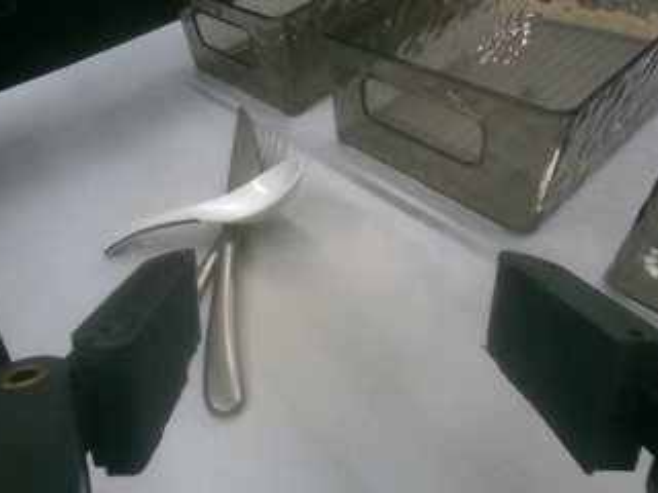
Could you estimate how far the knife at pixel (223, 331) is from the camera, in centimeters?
21.9 cm
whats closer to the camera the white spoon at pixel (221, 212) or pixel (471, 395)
pixel (471, 395)
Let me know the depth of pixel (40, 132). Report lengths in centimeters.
37.3 cm
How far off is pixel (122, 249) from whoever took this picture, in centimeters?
27.0 cm
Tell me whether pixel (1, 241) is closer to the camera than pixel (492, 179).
nope
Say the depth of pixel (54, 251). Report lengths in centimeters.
27.3 cm
